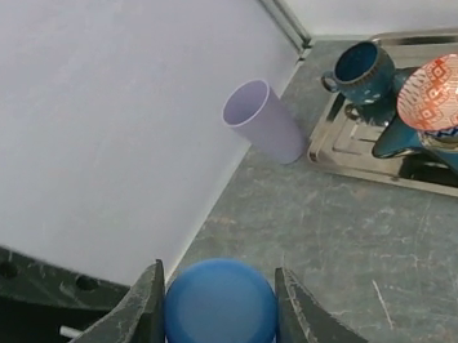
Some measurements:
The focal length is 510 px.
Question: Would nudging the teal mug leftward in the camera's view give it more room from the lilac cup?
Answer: No.

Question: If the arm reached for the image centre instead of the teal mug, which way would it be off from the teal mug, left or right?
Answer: Left.

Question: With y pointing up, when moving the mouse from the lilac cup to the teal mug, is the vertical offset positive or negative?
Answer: Positive.

